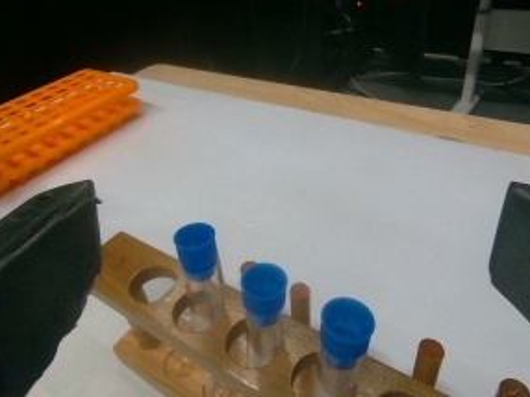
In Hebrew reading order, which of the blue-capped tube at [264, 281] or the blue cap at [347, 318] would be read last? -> The blue-capped tube.
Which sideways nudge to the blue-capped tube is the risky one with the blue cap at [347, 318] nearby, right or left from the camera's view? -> Right.
